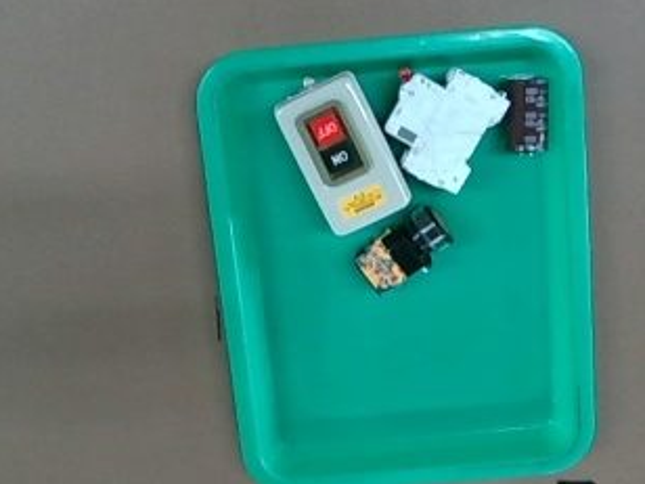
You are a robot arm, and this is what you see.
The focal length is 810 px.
| depth at the grey switch box at (340, 151) | 0.531 m |
| estimated 3D distance, pixel (491, 470) to the grey switch box at (340, 151) | 0.274 m |
| pixel (530, 476) observed depth | 0.646 m |
| depth offset pixel (491, 470) relative to pixel (394, 172) | 0.083 m |
| spatial distance pixel (530, 476) to pixel (394, 172) | 0.282 m |
